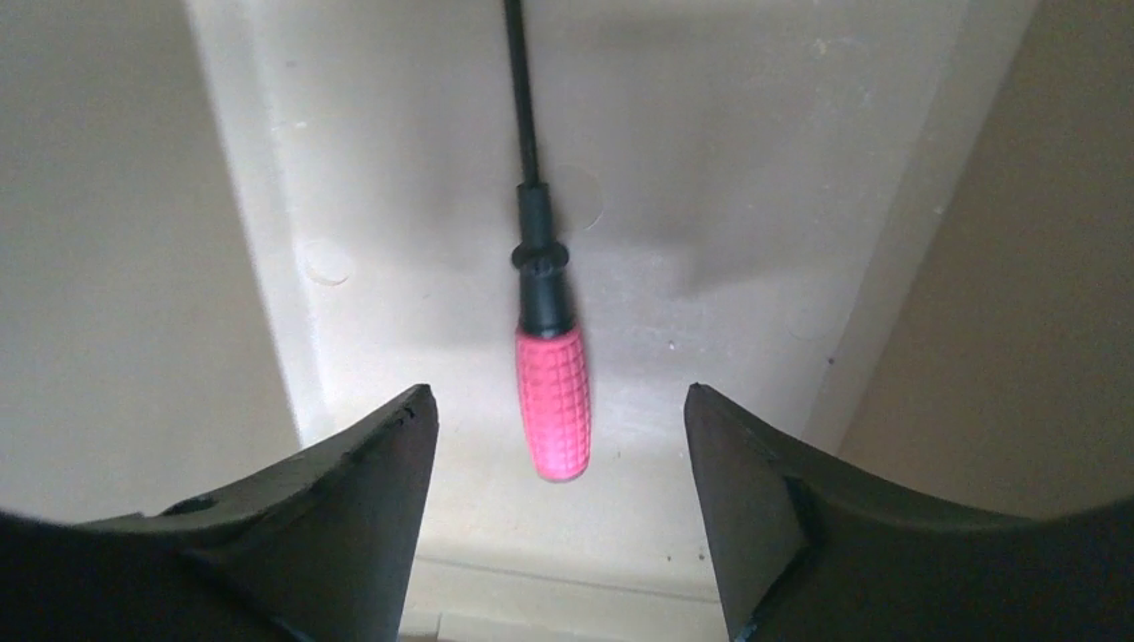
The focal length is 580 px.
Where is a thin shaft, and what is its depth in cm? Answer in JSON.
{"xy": [518, 52], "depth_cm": 14.0}
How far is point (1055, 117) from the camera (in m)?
0.113
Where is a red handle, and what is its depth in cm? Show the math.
Position in the image: (548, 357)
Edge pixels: (521, 408), (588, 403)
Apparent span = √((588 − 521)² + (408 − 403)²) = 67 px
Actual span ≈ 2.2 cm
Distance = focal length × actual span ÷ apparent span = 580 × 2.2 ÷ 67 = 19.0 cm
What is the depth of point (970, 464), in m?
0.127
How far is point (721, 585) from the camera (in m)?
0.122
